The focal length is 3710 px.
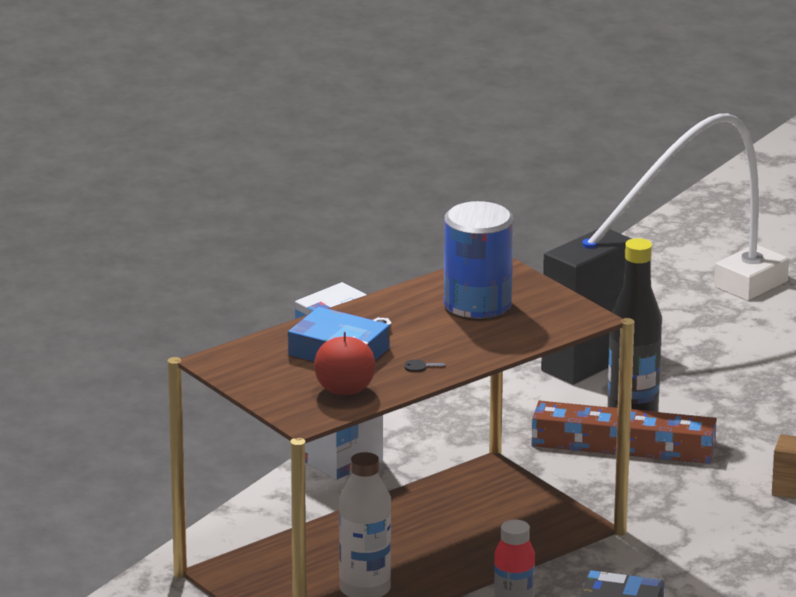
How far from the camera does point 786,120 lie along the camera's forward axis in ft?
23.11

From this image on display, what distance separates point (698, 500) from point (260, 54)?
328.9 centimetres

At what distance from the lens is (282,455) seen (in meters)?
5.88

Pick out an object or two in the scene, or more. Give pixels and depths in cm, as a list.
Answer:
- box (644, 431): 423.8 cm

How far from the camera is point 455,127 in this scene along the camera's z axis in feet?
23.00

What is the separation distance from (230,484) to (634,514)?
1739mm

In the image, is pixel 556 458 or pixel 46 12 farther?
pixel 46 12

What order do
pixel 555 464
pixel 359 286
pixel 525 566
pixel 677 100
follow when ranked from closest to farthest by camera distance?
pixel 525 566
pixel 555 464
pixel 359 286
pixel 677 100

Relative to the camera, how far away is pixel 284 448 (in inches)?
232.15

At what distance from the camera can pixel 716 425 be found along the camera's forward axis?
426.7 cm

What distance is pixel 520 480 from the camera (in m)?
4.20

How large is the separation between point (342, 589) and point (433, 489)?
244 mm

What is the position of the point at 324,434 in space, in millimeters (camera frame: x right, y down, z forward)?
(-75, 139, 3765)

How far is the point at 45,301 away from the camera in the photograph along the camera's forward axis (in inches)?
250.18

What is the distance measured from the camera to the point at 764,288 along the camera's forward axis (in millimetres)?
4623

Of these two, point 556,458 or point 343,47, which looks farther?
point 343,47

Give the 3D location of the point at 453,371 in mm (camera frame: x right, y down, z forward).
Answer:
(58, 77, 3880)

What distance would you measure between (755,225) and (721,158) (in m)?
2.30
